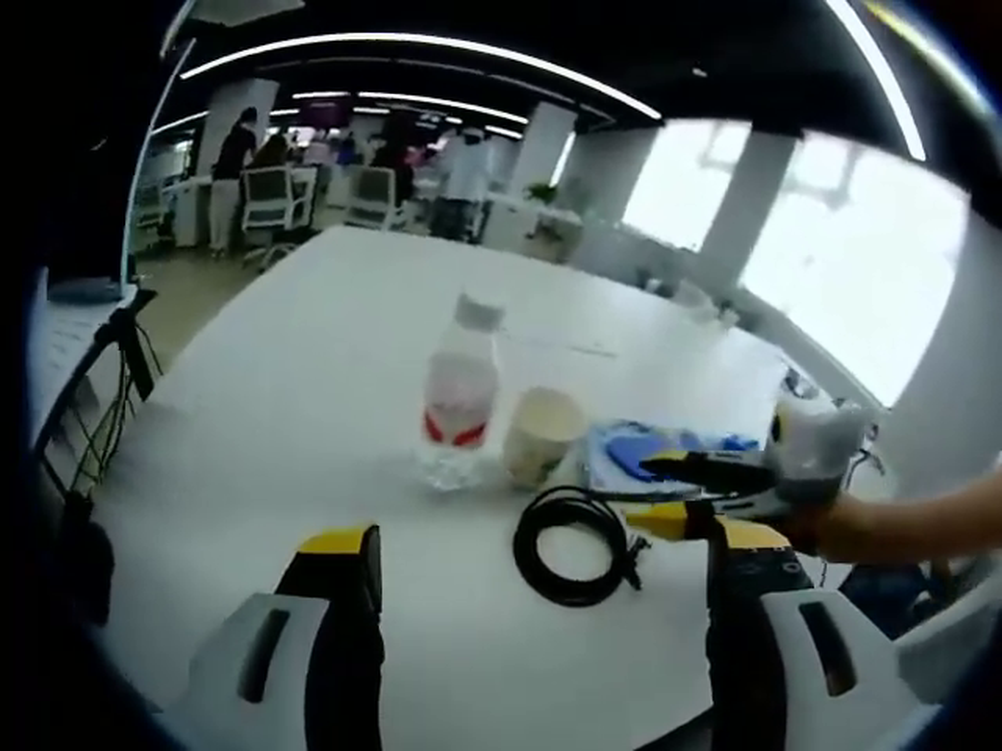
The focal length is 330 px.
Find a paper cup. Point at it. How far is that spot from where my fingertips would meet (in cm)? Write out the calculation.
Where the fingertips would meet: pixel (527, 514), depth ~ 12.4 cm
Paper cup: pixel (542, 437), depth ~ 26.4 cm
Forward = object depth - fingertip depth = 26.4 - 12.4 = 14.0 cm
Right of the fingertips ~ 0.9 cm
Down from the fingertips ~ -0.9 cm
Total distance = sqrt(forward**2 + right**2 + down**2) = sqrt(14.0**2 + 0.9**2 + (-0.9)**2) = 14.1 cm
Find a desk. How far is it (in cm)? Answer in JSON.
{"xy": [299, 407], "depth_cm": 29.0}
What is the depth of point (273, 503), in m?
0.201
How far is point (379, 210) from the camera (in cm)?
210.0
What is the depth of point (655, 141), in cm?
351.4
